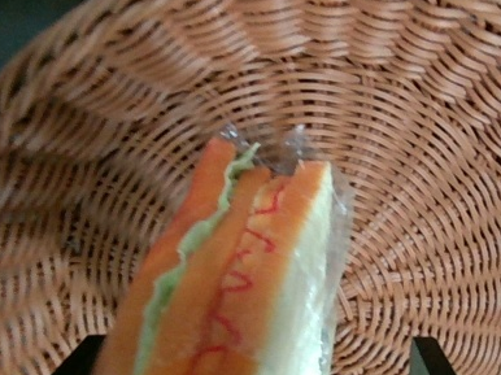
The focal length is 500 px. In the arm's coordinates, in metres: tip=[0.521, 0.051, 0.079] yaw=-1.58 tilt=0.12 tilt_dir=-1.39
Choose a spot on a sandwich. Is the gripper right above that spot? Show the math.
Sandwich: pixel (232, 312)
Spot straight below the gripper: (266, 348)
Gap right in the picture ≈ -0.010 m
Gap up in the picture ≈ 0.024 m
Picture right, in the arm's axes = (cos(yaw), sin(yaw)) = (cos(-1.58), sin(-1.58)) = (-0.009, -1.000)
Picture up, in the arm's axes = (-sin(yaw), cos(yaw)) = (1.000, -0.009)
Move = gap right × picture right + gap up × picture up = -0.010 × (-0.009, -1.000) + 0.024 × (1.000, -0.009) = (0.024, 0.010) m
Goal = tip + move = (0.521, 0.051) + (0.024, 0.010) = (0.545, 0.061) m
Length of the move = √(0.024² + 0.010²) = 0.026 m
Lined up (within 0.02 m)? 0.026 ≥ 0.02, so no
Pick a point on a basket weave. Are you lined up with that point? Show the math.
Basket weave: pixel (495, 195)
Spot straight below the gripper: (266, 348)
Gap right in the picture ≈ 0.110 m
Gap up in the picture ≈ 0.037 m
Picture right, in the arm's axes = (cos(yaw), sin(yaw)) = (cos(-1.58), sin(-1.58)) = (-0.009, -1.000)
Picture up, in the arm's axes = (-sin(yaw), cos(yaw)) = (1.000, -0.009)
Move = gap right × picture right + gap up × picture up = 0.110 × (-0.009, -1.000) + 0.037 × (1.000, -0.009) = (0.036, -0.110) m
Goal = tip + move = (0.521, 0.051) + (0.036, -0.110) = (0.557, -0.059) m
Length of the move = √(0.036² + (-0.110)²) = 0.116 m
Lined up (within 0.02 m)? 0.116 ≥ 0.02, so no
